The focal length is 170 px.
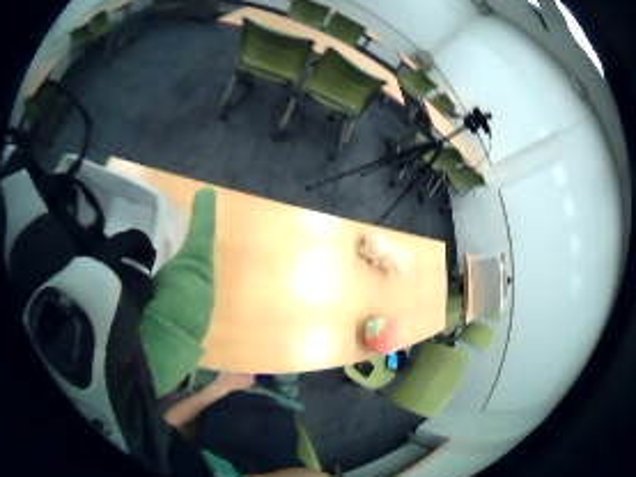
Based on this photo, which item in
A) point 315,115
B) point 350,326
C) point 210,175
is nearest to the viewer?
point 350,326

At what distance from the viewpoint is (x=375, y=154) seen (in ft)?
5.810

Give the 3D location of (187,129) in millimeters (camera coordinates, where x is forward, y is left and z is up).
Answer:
(964, 1025, 837)

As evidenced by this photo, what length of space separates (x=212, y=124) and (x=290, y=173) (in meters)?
0.781

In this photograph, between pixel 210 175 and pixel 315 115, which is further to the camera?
pixel 315 115

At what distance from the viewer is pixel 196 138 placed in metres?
0.994

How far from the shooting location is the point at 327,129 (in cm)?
154.5

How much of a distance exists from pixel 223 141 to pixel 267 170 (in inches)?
17.07

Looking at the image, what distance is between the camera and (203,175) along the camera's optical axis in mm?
994

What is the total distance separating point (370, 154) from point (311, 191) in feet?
3.067

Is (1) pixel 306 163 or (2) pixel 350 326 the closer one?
(2) pixel 350 326

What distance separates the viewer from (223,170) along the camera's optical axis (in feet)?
3.489

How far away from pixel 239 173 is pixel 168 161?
550 mm

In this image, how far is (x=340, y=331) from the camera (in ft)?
1.539

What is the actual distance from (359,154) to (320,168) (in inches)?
21.72

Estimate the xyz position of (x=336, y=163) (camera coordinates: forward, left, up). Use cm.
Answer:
(149.7, -17.3, 68.3)

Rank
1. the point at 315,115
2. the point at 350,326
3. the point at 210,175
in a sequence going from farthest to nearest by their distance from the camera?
the point at 315,115
the point at 210,175
the point at 350,326

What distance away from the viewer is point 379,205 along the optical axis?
1626mm

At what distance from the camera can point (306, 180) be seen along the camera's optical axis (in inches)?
52.43

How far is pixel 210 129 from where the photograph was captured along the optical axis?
1.053 metres

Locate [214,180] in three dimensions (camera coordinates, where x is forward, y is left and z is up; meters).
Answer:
(1.027, 0.709, 0.393)

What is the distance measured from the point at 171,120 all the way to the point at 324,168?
1.407 m
